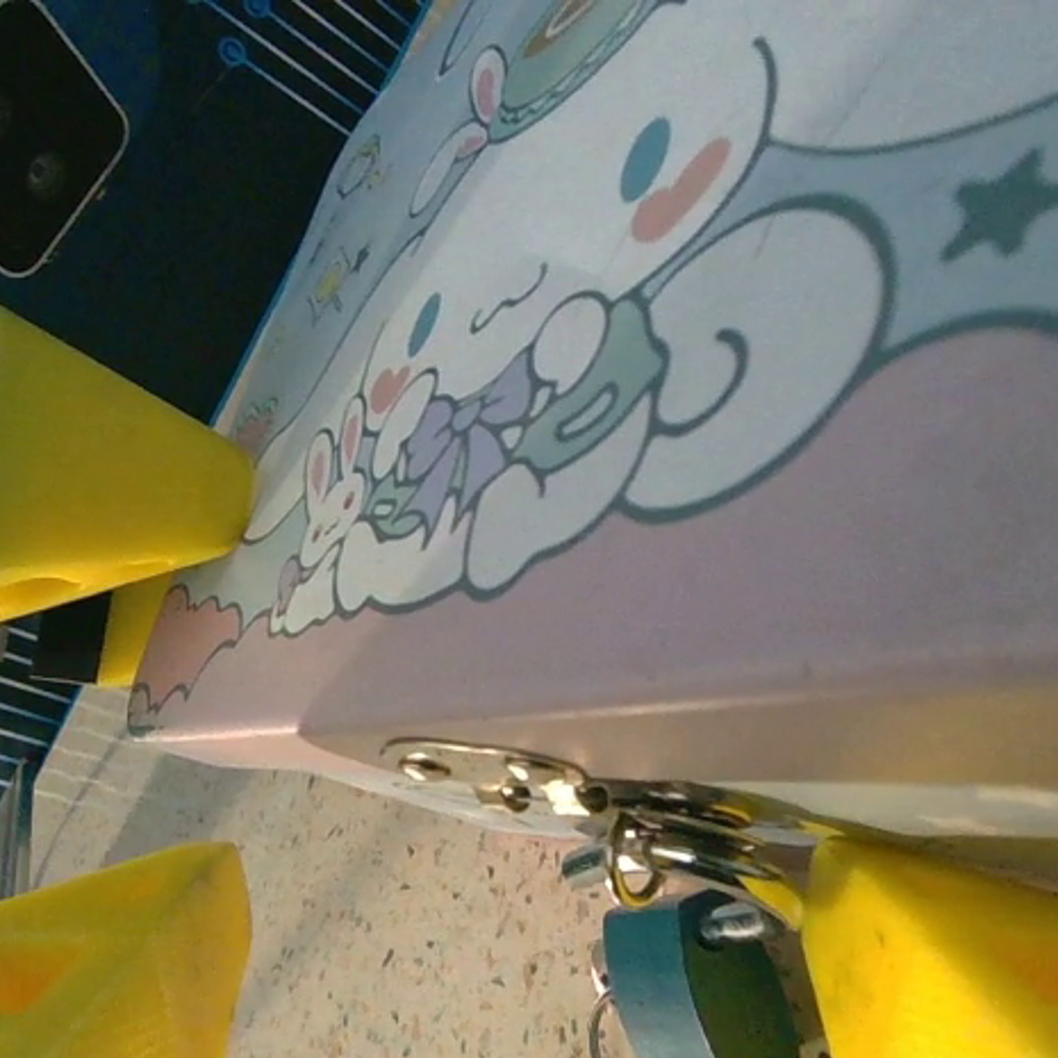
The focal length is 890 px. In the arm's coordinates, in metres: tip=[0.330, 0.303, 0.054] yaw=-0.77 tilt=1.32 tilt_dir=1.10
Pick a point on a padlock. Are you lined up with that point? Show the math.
Padlock: at (695, 1006)
Going straight down, the gripper lands at: (667, 931)
Error right in the picture ~ 0.001 m
Error up in the picture ~ -0.008 m
Picture right, in the arm's axes = (cos(yaw), sin(yaw)) = (cos(-0.77), sin(-0.77)) = (0.718, -0.696)
Picture up, in the arm's axes = (-sin(yaw), cos(yaw)) = (0.696, 0.718)
Move = error right * picture right + error up * picture up = 0.001 * (0.718, -0.696) + (-0.008) * (0.696, 0.718) = (-0.005, -0.006) m
Goal = tip + move = (0.330, 0.303) + (-0.005, -0.006) = (0.325, 0.297) m
Distance to move = sqrt((-0.005)**2 + (-0.006)**2) = 0.008 m
Lined up (within 0.02 m)? 0.008 < 0.02, so yes
